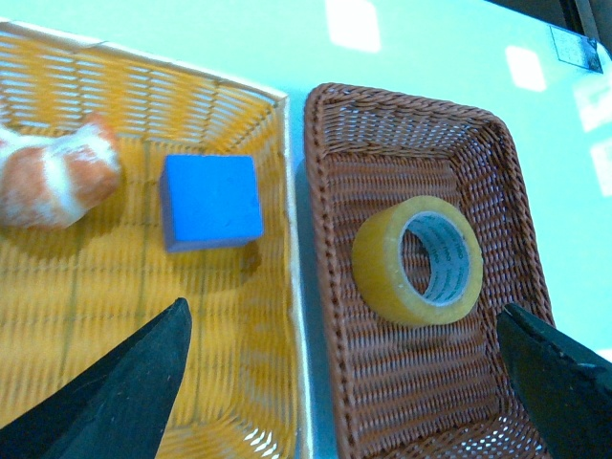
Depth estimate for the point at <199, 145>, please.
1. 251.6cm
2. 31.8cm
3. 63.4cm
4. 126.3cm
2
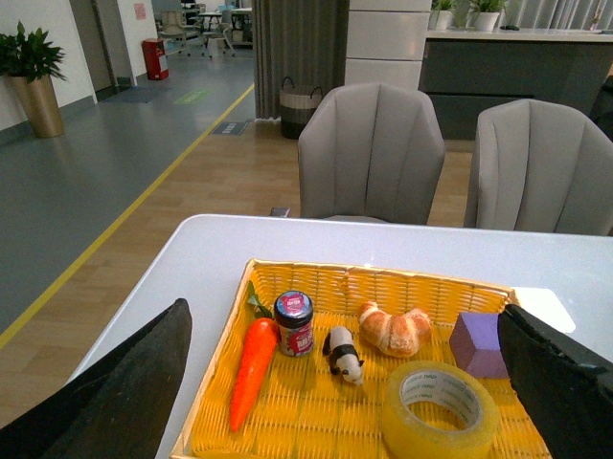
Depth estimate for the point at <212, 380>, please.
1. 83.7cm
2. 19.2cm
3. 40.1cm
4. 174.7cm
3
